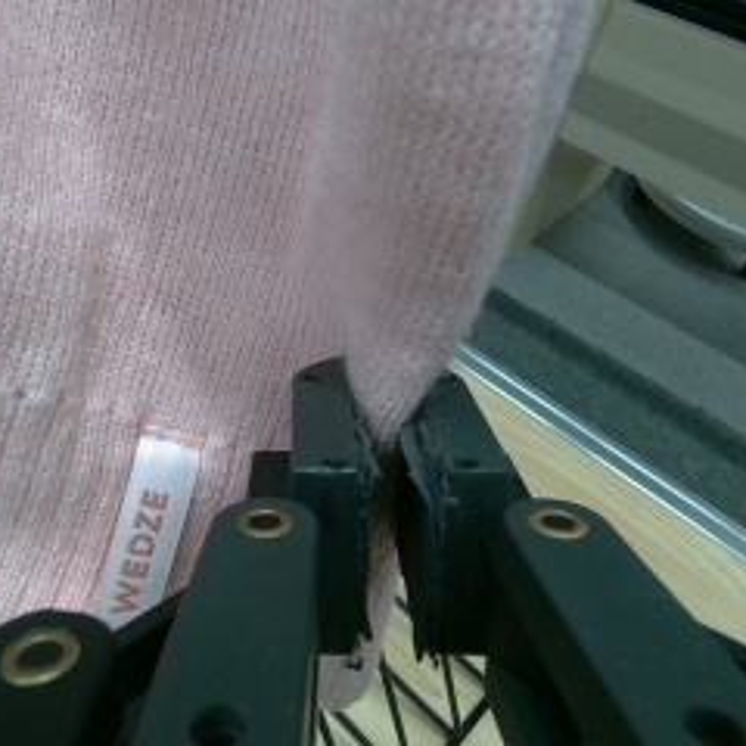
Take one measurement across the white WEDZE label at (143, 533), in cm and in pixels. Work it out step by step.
Actual span ≈ 1.3 cm
Edge pixels: (115, 525), (175, 542)
Apparent span = √((175 − 115)² + (542 − 525)²) = 62 px
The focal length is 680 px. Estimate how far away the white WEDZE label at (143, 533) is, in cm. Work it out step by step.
Depth = focal length × actual span ÷ apparent span = 680 × 1.3 ÷ 62 = 14.3 cm
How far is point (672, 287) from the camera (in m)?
1.532
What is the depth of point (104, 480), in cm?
14.3
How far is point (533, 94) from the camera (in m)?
0.077
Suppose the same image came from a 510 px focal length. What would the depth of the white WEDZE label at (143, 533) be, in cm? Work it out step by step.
Depth = focal length × actual span ÷ apparent span = 510 × 1.3 ÷ 62 = 10.7 cm
